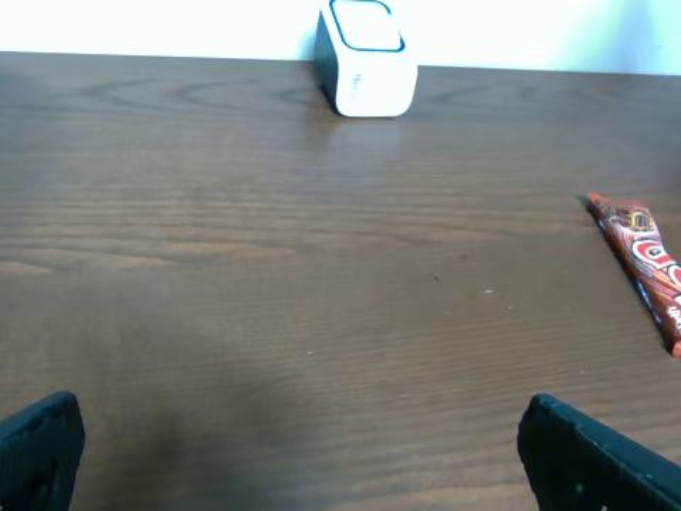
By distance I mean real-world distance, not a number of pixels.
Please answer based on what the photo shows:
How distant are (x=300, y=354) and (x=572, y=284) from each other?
225mm

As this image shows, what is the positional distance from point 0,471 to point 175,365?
182 millimetres

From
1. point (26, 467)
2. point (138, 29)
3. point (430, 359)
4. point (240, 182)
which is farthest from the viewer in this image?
point (138, 29)

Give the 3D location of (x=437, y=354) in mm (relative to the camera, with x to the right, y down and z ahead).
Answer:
(59, 61, 291)

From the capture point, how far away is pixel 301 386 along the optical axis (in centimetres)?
25.4

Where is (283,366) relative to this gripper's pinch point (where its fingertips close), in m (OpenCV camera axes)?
(-0.023, 0.029, 0.166)

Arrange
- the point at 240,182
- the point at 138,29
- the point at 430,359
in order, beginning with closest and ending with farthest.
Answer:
the point at 430,359 → the point at 240,182 → the point at 138,29

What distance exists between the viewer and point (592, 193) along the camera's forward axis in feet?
1.51

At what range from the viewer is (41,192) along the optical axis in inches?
12.64

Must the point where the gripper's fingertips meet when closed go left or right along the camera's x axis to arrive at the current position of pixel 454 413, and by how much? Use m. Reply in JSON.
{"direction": "right", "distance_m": 0.073}

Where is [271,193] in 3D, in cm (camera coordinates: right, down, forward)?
(-5.7, -5.0, 37.5)

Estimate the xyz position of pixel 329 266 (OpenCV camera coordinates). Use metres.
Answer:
(-0.008, 0.008, 0.327)

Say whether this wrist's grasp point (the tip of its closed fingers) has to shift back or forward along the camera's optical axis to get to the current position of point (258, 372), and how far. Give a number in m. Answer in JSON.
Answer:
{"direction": "forward", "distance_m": 0.160}

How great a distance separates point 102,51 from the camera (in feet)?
1.67

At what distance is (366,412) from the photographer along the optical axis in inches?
9.89

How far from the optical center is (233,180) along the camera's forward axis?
0.38 meters

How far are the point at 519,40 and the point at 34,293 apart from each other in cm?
69.0

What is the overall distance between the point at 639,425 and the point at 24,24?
0.65 metres

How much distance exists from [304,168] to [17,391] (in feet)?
0.91

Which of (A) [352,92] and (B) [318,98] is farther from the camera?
(B) [318,98]

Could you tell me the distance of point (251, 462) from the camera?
219mm

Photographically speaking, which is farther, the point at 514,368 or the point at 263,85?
the point at 263,85

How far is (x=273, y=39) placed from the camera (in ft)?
1.84

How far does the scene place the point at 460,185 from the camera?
0.44 meters

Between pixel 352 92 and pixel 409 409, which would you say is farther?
pixel 352 92

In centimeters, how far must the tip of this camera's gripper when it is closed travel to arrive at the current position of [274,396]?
15.9

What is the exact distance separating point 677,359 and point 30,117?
21.38 inches
